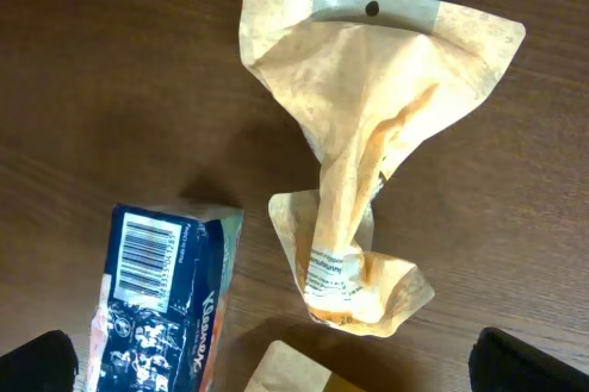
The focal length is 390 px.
Question: If the robot's leftward approach in the camera view was meant to end in line with the blue pack, which error did it make, overshot or stopped short?
Answer: stopped short

Question: Using the usual image convention with the origin at the top-left corner, which has a smaller row index: the tan paper packet at [374, 84] or the blue pack?
Answer: the tan paper packet

Question: If you counted objects on each side of the photo's vertical midline, which side's count, left or right, would leave out the blue pack?
Answer: right

